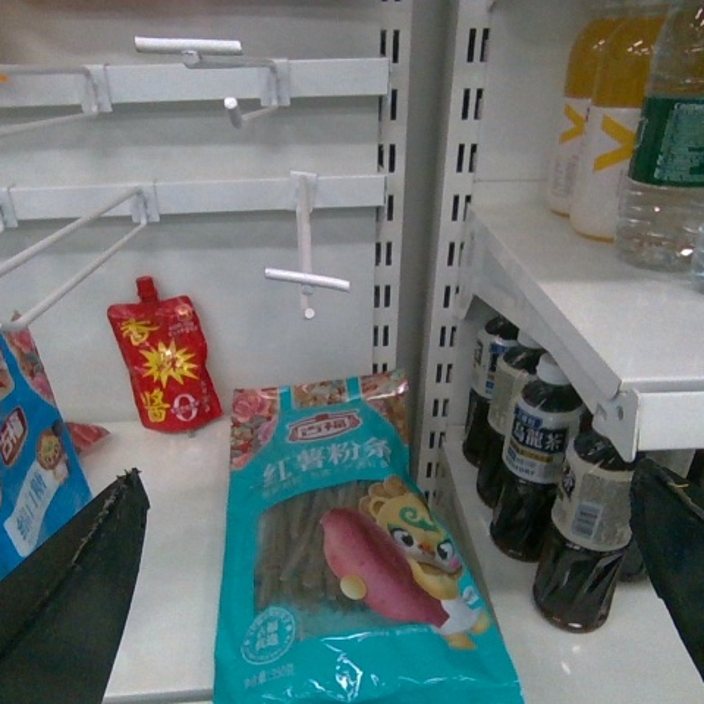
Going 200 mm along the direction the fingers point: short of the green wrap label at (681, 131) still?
Yes.
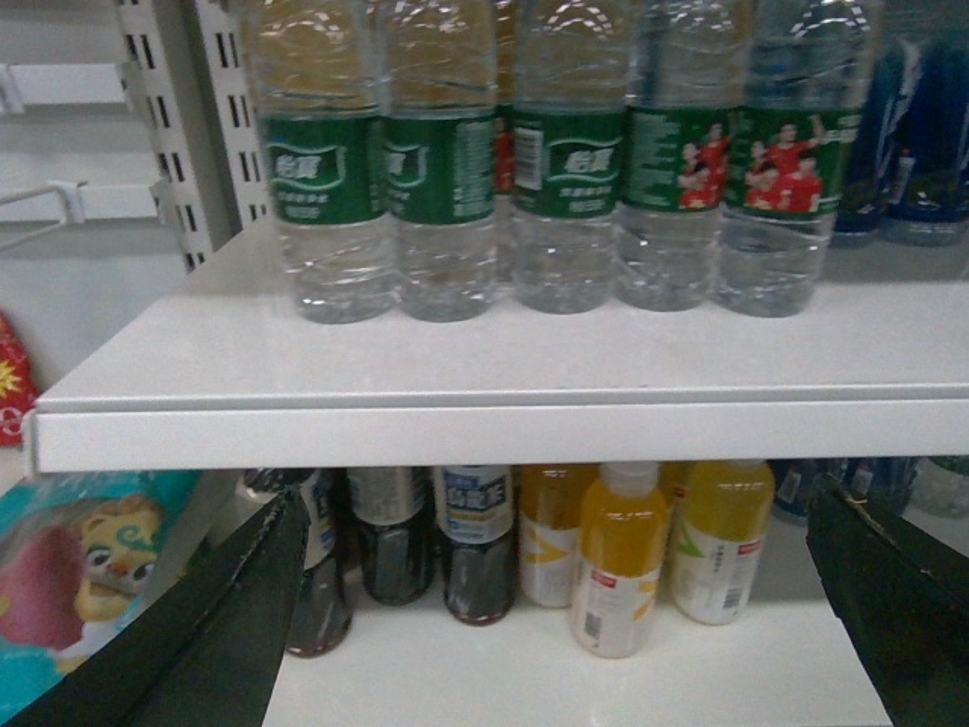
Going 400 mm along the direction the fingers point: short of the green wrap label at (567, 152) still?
No.
